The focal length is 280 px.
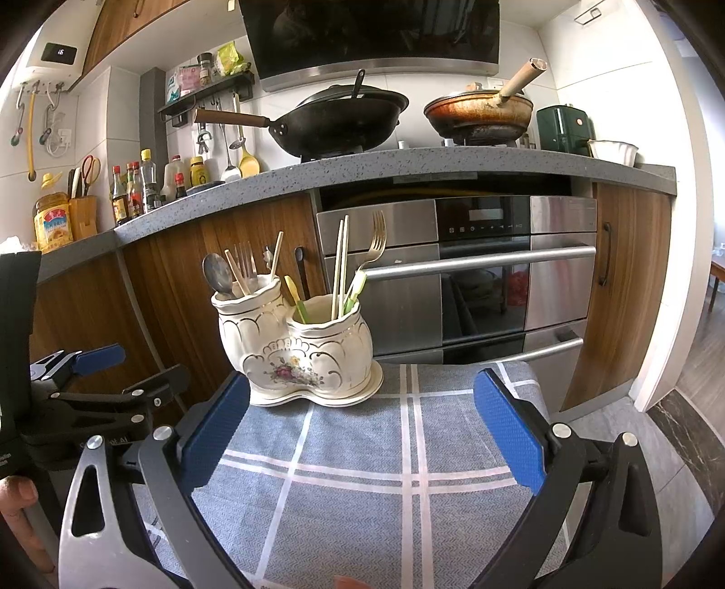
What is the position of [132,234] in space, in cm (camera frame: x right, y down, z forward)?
(-46.4, -12.7, 41.9)

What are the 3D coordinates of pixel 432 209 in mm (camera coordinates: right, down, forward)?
(124, -148, 440)

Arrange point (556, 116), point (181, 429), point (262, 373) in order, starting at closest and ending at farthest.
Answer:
point (181, 429) < point (262, 373) < point (556, 116)

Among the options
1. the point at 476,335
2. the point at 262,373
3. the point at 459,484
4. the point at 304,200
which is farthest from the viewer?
the point at 476,335

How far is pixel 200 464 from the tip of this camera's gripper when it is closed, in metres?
0.083

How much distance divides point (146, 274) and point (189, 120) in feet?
2.597

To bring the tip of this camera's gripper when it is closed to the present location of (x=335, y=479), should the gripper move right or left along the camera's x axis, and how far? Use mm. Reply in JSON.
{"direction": "left", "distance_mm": 23}

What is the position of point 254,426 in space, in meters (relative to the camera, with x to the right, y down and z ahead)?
(-0.126, 0.156, 0.295)

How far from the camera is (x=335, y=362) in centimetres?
27.3

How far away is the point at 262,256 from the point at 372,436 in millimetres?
351

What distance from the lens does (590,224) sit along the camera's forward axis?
16.97 inches

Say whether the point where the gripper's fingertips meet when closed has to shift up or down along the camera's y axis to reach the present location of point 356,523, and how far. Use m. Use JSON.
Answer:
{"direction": "down", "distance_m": 0.149}

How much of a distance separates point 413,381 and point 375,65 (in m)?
1.001

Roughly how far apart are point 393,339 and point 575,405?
66.3cm

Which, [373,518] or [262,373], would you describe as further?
[262,373]

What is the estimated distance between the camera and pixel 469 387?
0.309m

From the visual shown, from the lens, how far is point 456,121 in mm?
571

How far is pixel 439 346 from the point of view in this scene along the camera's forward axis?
538mm

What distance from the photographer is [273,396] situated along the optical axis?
313 millimetres

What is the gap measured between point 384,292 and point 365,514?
14.51 inches

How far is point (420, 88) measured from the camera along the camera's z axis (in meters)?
0.805

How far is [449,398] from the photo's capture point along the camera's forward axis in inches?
11.78

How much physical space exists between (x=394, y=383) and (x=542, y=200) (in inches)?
16.89

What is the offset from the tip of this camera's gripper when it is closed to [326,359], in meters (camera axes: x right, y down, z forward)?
(-0.034, 0.025, 0.142)

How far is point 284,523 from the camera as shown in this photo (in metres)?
0.174

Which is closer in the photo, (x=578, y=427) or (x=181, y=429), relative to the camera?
(x=181, y=429)

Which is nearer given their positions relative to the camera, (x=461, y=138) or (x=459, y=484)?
(x=459, y=484)
